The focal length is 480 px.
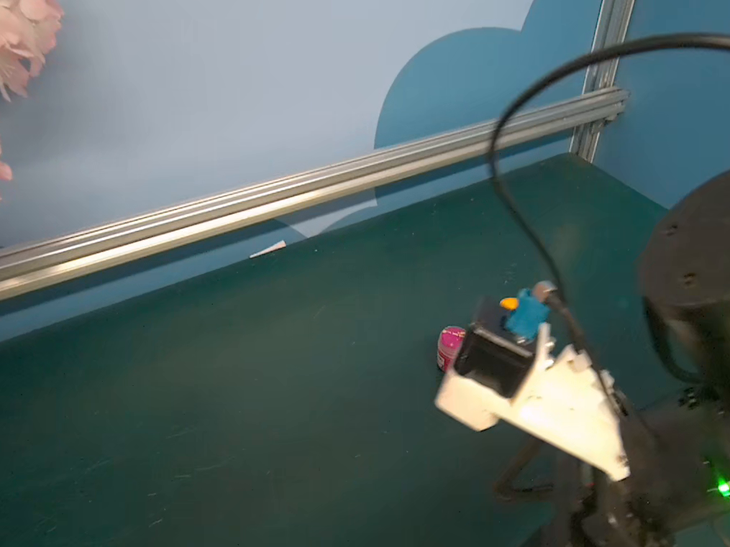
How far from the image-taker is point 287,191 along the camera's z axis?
2.017 ft

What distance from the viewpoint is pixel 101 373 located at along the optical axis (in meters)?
0.51

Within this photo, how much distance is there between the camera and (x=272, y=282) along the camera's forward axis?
0.60 meters

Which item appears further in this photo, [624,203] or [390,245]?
[624,203]

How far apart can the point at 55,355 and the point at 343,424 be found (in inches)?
11.52

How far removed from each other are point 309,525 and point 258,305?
0.26 metres

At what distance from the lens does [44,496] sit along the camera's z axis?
0.41m

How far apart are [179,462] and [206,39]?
372 mm

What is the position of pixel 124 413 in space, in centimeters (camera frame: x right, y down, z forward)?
(-21.2, 12.2, 47.2)

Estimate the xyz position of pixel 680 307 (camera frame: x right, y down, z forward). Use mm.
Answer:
(100, 9, 139)

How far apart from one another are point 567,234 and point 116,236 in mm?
524

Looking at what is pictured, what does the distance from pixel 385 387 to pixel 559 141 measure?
0.54 m

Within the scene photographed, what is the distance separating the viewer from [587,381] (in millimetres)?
204

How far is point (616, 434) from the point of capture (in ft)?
0.66

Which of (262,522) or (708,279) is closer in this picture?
(708,279)

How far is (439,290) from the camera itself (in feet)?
1.87

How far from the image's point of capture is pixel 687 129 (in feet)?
2.20

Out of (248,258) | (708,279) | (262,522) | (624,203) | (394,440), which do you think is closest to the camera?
(708,279)

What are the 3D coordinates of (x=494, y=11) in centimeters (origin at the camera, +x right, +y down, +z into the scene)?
(17.1, -30.4, 66.1)

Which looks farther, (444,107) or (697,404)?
(444,107)

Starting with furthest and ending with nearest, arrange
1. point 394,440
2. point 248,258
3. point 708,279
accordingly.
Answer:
point 248,258 → point 394,440 → point 708,279

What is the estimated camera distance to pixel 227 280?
1.981 ft

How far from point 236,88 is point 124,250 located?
19.3 centimetres
